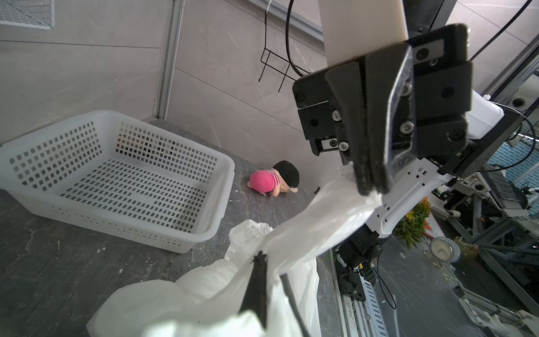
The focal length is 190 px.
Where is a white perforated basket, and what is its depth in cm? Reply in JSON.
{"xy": [102, 172], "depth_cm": 44.6}
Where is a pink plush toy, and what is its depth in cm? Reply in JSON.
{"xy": [279, 179], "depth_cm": 64.7}
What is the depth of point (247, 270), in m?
0.093
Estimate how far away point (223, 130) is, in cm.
78.5
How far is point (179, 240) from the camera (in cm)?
33.1
